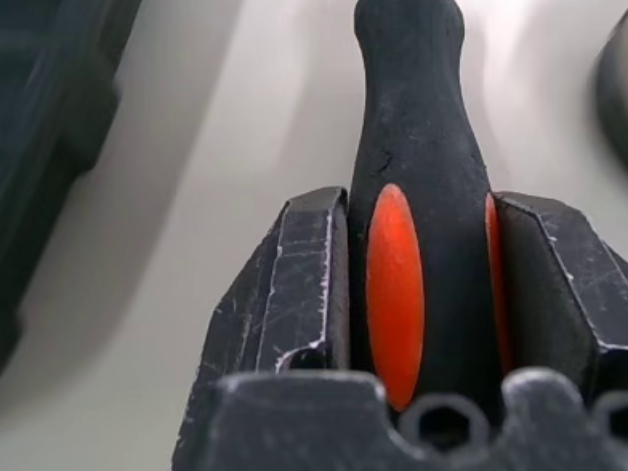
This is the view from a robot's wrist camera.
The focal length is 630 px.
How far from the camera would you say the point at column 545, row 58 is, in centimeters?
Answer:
About 12.1 cm from the camera.
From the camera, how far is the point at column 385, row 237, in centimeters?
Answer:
It's roughly 8.7 cm from the lens.
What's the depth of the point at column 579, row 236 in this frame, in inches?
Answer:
3.0 in from the camera.
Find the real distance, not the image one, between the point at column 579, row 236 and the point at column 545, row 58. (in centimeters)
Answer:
Roughly 5.9 cm in a straight line.
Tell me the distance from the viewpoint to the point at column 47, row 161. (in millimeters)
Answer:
99 mm from the camera.
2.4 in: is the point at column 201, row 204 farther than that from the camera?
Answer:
Yes
